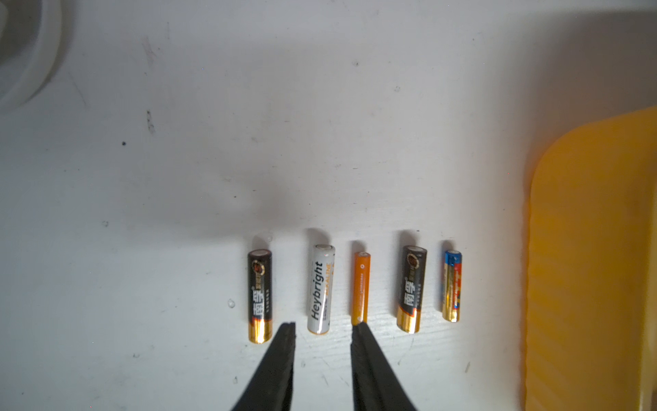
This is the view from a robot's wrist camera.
Q: Let me know the depth of the white battery located at x=320, y=288.
Options: 13.3 cm | 25.1 cm | 3.8 cm | 7.1 cm
A: 13.3 cm
Q: Let me know the depth of the spot at pixel x=515, y=311.
Options: 16.3 cm | 8.4 cm
A: 16.3 cm
Q: Let me know the depth of the spot at pixel x=343, y=247.
Options: 14.7 cm | 7.2 cm
A: 14.7 cm
Q: Let me know the depth of the spot at pixel x=270, y=284.
Options: 13.4 cm | 8.5 cm | 21.2 cm | 33.4 cm
A: 13.4 cm
Q: Let me know the depth of the spot at pixel x=453, y=289.
Options: 7.2 cm | 14.7 cm
A: 14.7 cm
Q: Let me know the depth of the spot at pixel x=349, y=274.
Options: 7.4 cm | 14.9 cm
A: 14.9 cm
